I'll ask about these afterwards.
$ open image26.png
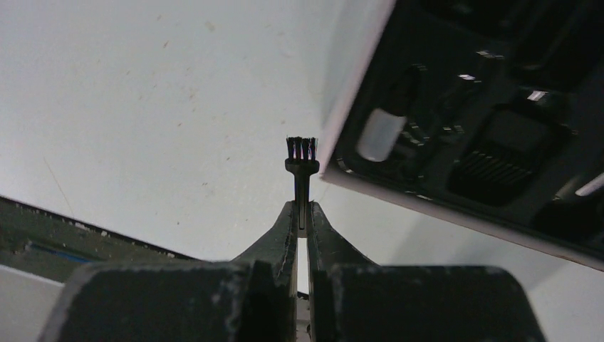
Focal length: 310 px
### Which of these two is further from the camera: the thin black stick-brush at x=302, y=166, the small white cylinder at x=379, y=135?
small white cylinder

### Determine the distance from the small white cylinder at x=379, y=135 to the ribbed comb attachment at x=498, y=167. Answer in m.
0.08

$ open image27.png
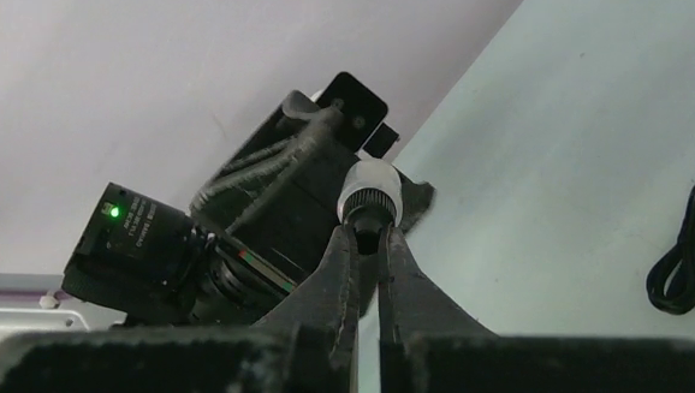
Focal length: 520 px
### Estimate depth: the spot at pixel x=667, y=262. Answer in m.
0.37

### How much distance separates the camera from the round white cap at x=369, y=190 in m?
0.16

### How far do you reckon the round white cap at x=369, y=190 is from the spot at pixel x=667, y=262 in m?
0.32

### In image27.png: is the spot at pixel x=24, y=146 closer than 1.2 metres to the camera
yes

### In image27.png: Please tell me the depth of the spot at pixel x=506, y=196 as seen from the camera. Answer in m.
0.55

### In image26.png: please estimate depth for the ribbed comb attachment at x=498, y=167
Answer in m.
0.19

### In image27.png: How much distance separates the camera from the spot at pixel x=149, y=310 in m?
0.31

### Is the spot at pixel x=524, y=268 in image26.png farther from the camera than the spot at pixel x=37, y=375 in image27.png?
yes

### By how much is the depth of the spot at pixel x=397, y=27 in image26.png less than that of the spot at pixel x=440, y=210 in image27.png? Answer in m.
0.47

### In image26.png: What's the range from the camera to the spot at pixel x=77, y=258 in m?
0.36

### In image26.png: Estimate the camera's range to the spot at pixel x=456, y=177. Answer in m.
0.19

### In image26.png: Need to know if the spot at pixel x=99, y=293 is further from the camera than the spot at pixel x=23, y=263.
no

